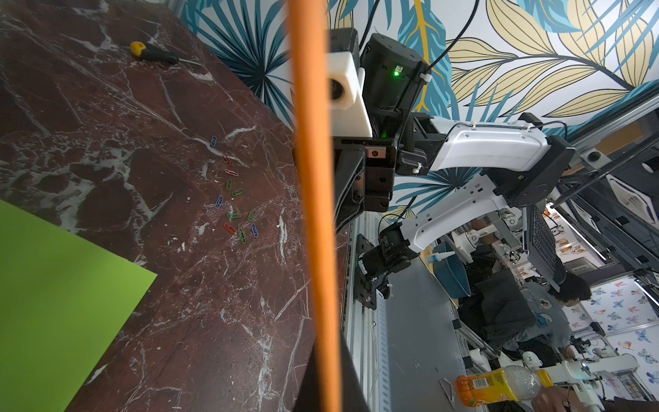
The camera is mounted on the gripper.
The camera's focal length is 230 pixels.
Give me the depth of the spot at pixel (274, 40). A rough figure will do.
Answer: 637 mm
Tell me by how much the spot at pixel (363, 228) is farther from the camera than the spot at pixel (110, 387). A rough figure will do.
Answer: 514 mm
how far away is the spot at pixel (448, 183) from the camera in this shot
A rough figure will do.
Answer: 794 mm
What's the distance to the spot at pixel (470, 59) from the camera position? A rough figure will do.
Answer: 592 mm
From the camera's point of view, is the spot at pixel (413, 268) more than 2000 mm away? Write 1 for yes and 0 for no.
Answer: 0
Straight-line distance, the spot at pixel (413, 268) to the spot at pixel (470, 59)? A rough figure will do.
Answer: 616 mm
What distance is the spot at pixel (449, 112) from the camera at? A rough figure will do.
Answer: 670 mm
